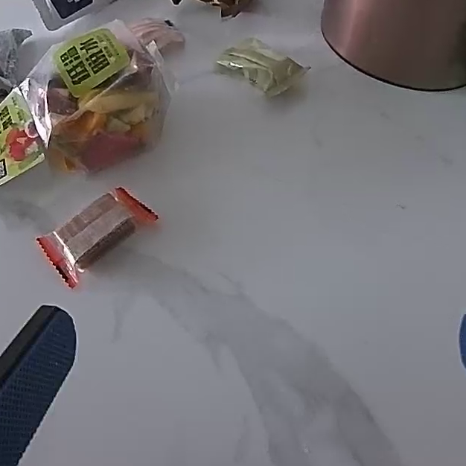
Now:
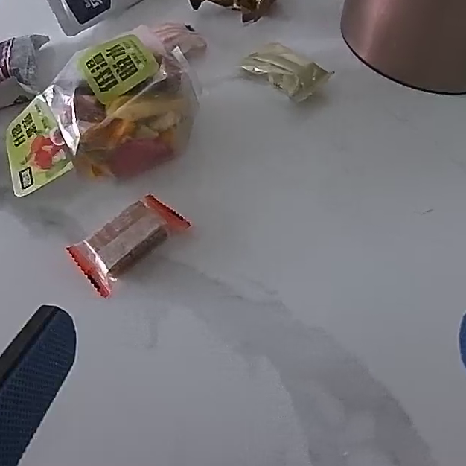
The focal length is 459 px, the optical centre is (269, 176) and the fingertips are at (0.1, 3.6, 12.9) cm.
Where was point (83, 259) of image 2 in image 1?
[51, 250]
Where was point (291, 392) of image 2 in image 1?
[251, 385]
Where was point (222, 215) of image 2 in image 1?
[191, 207]
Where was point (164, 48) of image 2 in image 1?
[138, 42]
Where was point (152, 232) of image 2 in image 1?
[119, 224]
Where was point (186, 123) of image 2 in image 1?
[158, 117]
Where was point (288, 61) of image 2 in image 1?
[263, 56]
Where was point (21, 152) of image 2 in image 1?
out of view
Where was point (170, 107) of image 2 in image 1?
[141, 100]
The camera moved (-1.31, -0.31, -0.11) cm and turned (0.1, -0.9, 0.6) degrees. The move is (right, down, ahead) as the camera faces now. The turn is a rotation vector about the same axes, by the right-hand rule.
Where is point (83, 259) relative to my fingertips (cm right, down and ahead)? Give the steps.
In image 1: (51, 250)
Lens distortion: too large to triangulate
Estimated depth ≈ 22.9 cm
Right of the camera ≈ -10.0 cm
Down from the camera ≈ 4.5 cm
Offset = (right, down, depth) − fingertips = (-10.0, 4.5, 22.9) − (0.1, 3.6, 12.9) = (-10.1, 0.9, 10.0) cm
Would closing now pinch that exact spot? no
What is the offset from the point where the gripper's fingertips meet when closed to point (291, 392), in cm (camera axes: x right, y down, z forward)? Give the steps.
In image 1: (251, 385)
Lens distortion: too large to triangulate
Estimated depth ≈ 19.9 cm
Right of the camera ≈ 1.1 cm
Down from the camera ≈ 10.2 cm
Offset = (right, down, depth) − fingertips = (1.1, 10.2, 19.9) − (0.1, 3.6, 12.9) = (1.0, 6.6, 7.0) cm
Would closing now pinch that exact spot? no
